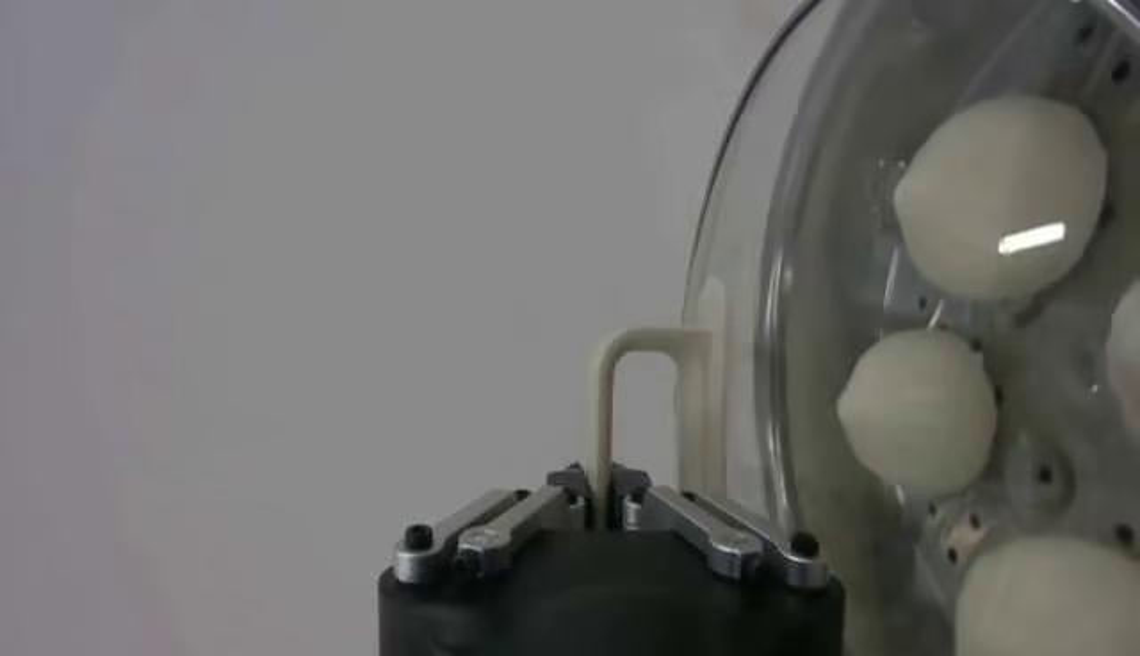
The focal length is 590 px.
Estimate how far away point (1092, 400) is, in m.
0.208
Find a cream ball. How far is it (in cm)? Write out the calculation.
Pixel: (1000, 191)
Endpoints: (1001, 98), (1001, 298)
Apparent size = 298 - 98 = 200 px
Real size ~ 7.6 cm
Distance = focal length * real size / apparent size = 590 * 7.6 / 200 = 22.4 cm
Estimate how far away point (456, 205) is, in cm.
52.5
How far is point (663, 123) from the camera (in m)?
0.517
